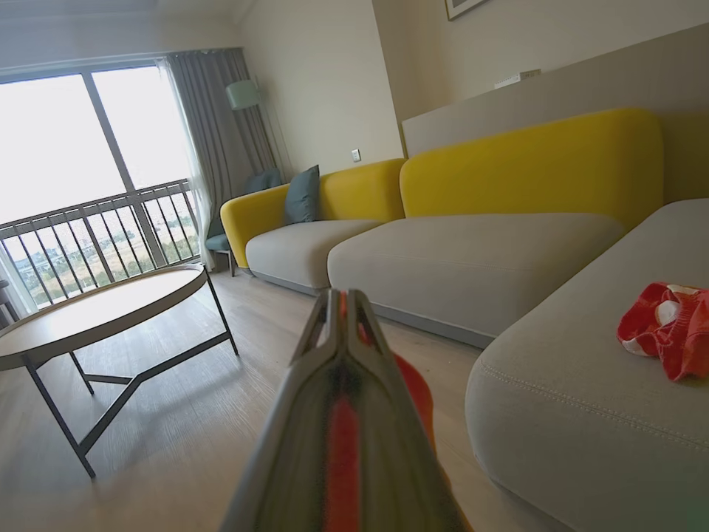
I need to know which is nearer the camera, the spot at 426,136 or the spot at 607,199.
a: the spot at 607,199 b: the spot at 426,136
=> a
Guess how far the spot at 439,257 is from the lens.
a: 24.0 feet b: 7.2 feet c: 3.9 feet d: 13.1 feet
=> c
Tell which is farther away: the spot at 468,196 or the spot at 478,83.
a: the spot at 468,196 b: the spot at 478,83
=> b
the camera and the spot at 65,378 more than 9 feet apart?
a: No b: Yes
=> a
